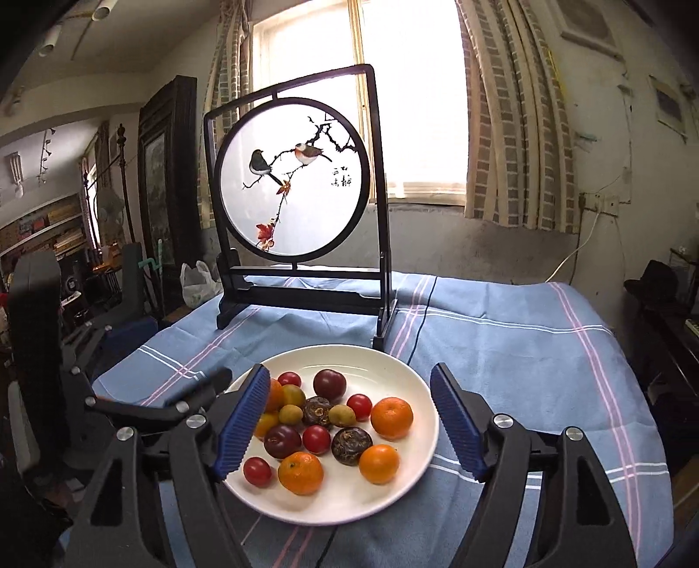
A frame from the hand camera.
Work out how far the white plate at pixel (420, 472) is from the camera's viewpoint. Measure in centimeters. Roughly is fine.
19 centimetres
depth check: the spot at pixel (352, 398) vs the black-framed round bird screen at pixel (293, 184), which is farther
the black-framed round bird screen at pixel (293, 184)
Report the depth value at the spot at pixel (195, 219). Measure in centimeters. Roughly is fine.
140 centimetres
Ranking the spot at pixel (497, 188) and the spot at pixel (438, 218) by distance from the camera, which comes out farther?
the spot at pixel (438, 218)
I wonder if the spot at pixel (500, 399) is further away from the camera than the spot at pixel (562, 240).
no
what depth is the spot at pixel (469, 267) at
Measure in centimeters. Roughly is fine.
104 centimetres
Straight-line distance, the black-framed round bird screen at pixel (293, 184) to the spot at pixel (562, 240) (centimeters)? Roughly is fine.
102 centimetres
